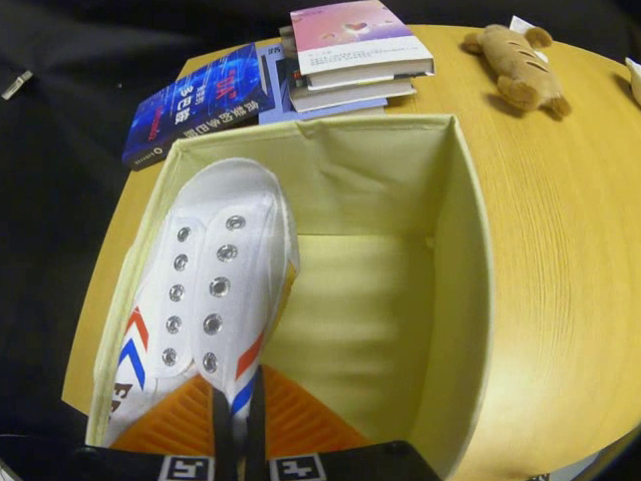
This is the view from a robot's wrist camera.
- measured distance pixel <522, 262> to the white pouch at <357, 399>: Can't see any white pouch
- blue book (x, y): <193, 104>
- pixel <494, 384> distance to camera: 246 mm
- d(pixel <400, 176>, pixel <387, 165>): 17 mm
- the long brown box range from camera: Not in view
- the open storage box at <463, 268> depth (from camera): 191 mm
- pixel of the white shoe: <203, 288>
